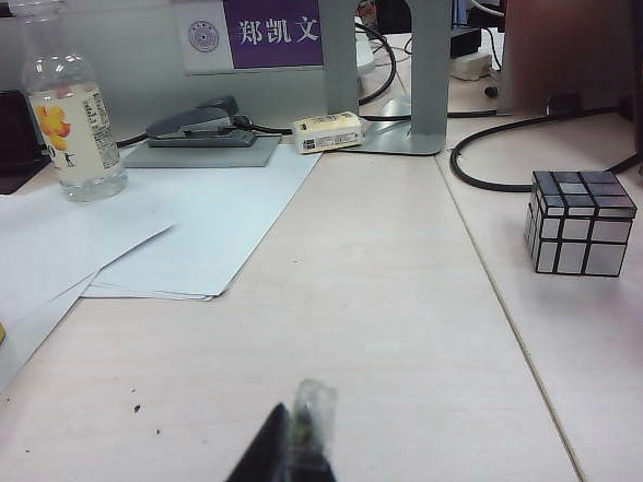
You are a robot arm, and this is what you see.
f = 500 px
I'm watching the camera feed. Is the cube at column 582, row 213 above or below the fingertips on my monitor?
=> above
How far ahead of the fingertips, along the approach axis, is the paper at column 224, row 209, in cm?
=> 35.5 cm
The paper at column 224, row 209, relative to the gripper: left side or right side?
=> left
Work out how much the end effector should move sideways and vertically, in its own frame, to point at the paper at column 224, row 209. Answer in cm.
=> 10.8 cm left, 16.5 cm down
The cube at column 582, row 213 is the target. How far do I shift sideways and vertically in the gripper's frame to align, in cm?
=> 17.1 cm right, 9.3 cm down
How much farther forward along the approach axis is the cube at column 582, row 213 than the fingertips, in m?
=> 0.233 m
